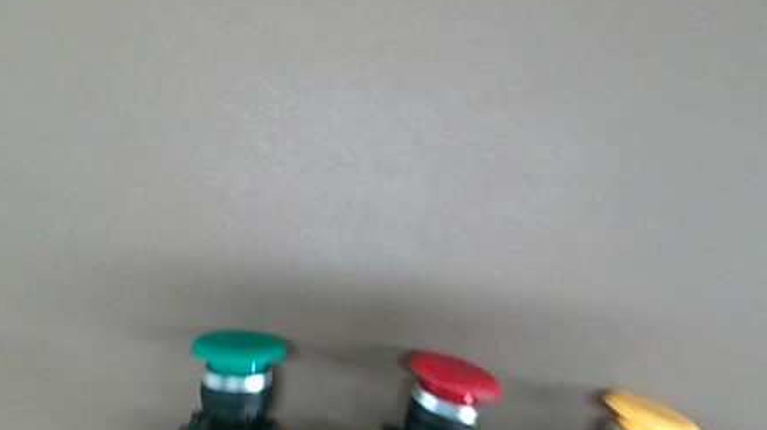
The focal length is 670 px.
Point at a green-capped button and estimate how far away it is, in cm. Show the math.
Pixel: (235, 352)
Edge pixels: (193, 352), (285, 352)
Span in pixels = 285 - 193 = 92 px
Actual span ≈ 3.7 cm
Depth = focal length · actual span / span in pixels = 670 · 3.7 / 92 = 26.9 cm
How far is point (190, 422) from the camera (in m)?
0.28
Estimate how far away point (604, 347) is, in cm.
29.1
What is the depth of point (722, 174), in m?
0.29
